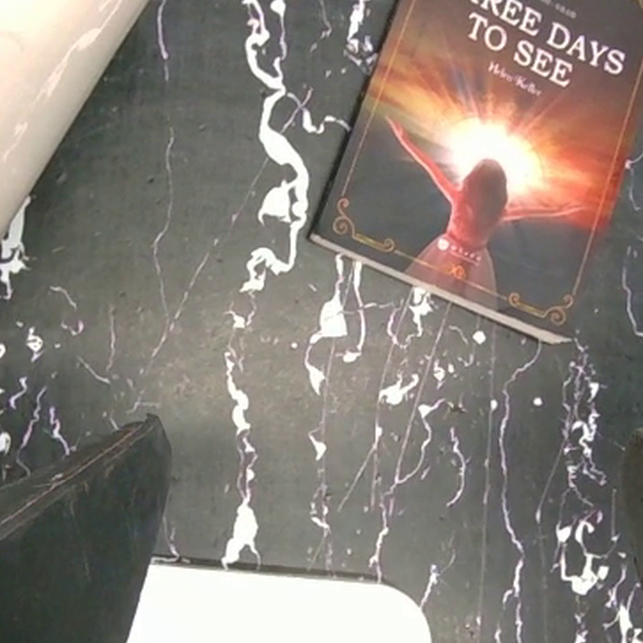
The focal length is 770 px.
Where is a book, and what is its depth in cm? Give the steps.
Pixel: (489, 144)
Opposite edges: (374, 72), (623, 166)
Apparent span = √((623 − 374)² + (166 − 72)²) = 266 px
Real span ≈ 14.3 cm
Depth = focal length × real span ÷ apparent span = 770 × 14.3 ÷ 266 = 41.4 cm
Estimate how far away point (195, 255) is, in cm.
35.4
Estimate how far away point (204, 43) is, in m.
0.359
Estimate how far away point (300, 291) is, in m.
0.371
